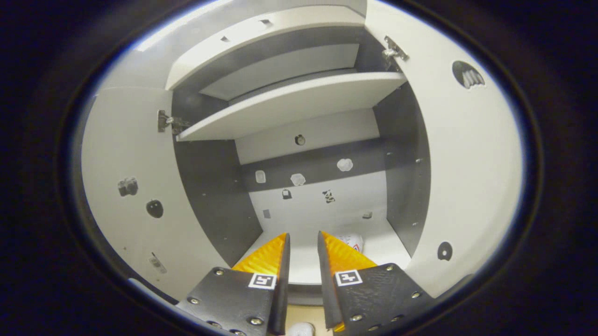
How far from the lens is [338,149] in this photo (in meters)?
0.46

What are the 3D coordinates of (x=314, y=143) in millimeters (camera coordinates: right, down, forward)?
(45, -104, 468)

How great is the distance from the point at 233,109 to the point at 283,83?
0.33m

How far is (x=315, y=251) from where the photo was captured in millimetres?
397

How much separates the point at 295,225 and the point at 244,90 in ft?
2.02

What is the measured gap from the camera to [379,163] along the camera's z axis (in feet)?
1.44

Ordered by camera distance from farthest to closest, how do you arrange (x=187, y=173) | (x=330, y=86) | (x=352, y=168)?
1. (x=352, y=168)
2. (x=187, y=173)
3. (x=330, y=86)

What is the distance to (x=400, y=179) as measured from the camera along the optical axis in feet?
1.04

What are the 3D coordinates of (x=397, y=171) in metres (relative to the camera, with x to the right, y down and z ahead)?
(0.250, 0.001, 0.328)

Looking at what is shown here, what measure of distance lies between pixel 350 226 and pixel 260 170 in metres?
0.40

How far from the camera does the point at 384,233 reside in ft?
1.27

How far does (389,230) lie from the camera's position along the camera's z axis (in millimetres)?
390

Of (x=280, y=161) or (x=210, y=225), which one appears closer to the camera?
(x=210, y=225)

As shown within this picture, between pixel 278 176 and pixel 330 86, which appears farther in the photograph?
pixel 278 176

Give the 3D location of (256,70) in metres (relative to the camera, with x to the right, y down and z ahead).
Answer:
(-0.129, -0.337, 0.332)

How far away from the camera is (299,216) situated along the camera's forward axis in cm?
53.3

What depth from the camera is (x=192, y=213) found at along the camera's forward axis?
10.84 inches

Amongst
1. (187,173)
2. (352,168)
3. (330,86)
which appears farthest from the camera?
(352,168)

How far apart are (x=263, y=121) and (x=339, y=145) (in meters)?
0.24

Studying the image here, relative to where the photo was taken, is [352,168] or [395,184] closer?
[395,184]

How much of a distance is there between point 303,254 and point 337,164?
0.34 meters

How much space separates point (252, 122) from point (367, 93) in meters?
0.28

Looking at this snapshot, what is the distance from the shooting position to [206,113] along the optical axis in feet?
1.25
